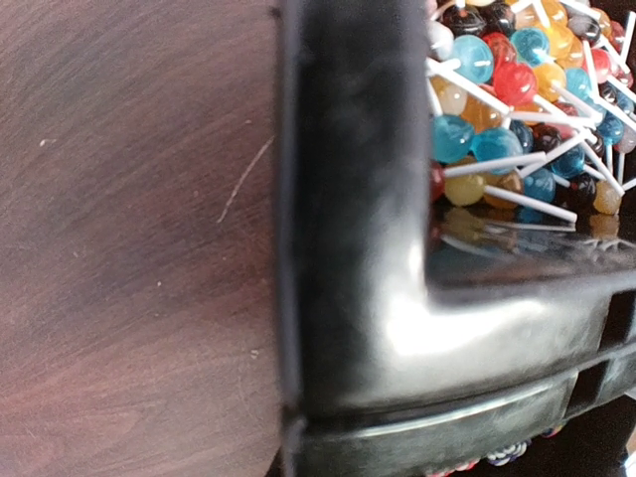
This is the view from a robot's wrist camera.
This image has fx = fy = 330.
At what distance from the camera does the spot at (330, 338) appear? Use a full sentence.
In this image, the depth of the spot at (330, 338) is roughly 37 mm.
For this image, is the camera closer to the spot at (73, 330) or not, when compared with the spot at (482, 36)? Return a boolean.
False
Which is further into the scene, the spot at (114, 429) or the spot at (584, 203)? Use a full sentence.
Of the spot at (114, 429) and the spot at (584, 203), the one farther from the camera is the spot at (114, 429).
